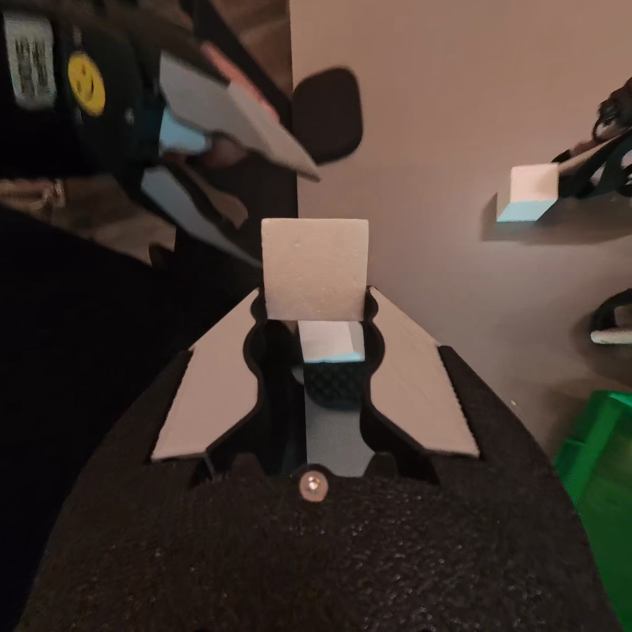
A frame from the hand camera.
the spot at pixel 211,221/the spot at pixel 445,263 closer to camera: the spot at pixel 211,221
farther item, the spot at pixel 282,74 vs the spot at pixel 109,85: the spot at pixel 282,74
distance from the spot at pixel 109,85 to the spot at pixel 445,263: 16 inches
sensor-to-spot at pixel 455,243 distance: 15 inches
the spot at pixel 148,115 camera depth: 6 inches
